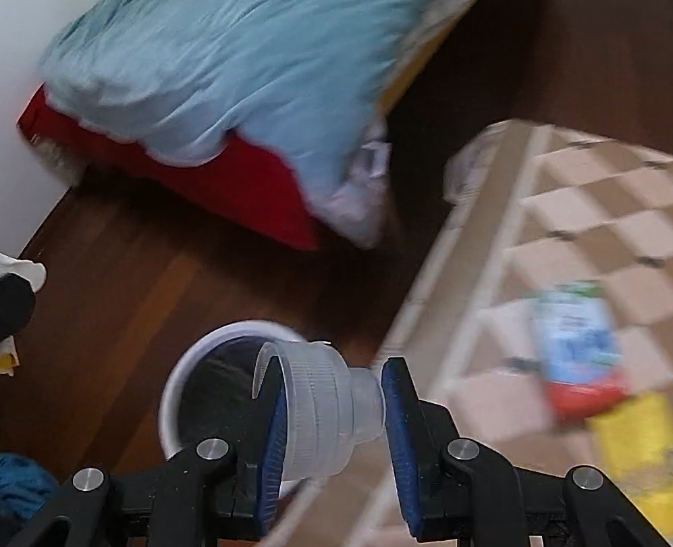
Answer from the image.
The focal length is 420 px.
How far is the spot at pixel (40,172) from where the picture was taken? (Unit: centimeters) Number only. 142.2
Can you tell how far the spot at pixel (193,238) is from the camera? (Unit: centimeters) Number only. 115.7
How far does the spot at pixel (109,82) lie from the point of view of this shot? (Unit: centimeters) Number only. 71.3
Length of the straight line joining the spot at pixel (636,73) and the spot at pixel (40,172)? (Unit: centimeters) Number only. 230.5
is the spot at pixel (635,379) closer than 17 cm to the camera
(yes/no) no
